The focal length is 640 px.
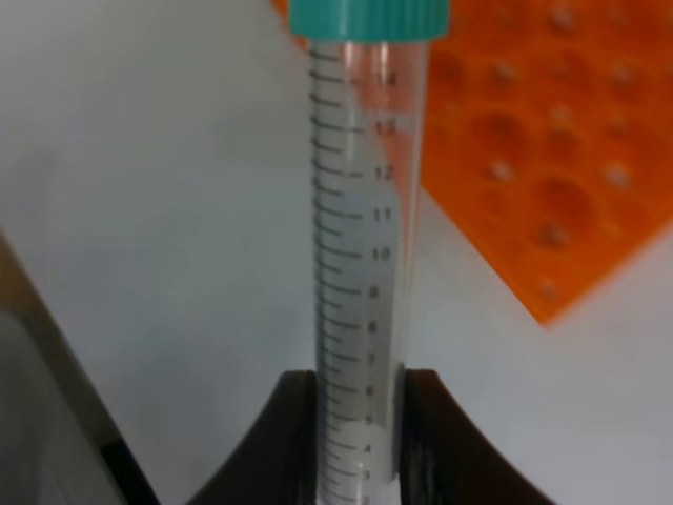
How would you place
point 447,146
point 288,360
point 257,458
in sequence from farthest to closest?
point 288,360 → point 447,146 → point 257,458

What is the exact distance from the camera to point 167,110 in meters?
0.37

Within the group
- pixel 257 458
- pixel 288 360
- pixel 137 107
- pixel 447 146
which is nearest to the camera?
pixel 257 458

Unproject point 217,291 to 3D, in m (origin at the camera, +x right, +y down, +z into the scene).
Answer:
(-0.066, 0.021, 0.348)

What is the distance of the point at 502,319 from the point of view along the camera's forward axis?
0.31m

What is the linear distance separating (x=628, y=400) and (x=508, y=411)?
5.3 centimetres

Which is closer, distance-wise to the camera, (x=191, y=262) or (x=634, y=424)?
(x=634, y=424)

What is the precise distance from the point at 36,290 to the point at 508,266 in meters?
0.27

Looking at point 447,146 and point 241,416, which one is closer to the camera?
point 447,146

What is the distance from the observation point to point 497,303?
0.31 meters

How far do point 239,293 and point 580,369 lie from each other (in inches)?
6.89

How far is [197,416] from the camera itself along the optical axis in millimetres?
342

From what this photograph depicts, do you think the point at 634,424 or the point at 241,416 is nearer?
the point at 634,424

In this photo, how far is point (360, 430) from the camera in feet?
0.33

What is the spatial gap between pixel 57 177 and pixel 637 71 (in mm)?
312

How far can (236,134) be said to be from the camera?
0.36 m

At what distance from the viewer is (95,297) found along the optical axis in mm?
366

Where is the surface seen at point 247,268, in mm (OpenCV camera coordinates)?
(-49, 8, 346)

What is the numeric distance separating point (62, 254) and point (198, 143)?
10.3 centimetres

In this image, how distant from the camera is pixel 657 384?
0.29 metres

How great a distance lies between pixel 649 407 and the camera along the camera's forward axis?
0.948ft

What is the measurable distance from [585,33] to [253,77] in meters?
0.17

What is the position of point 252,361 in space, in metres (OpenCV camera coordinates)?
(-0.045, 0.057, 0.338)
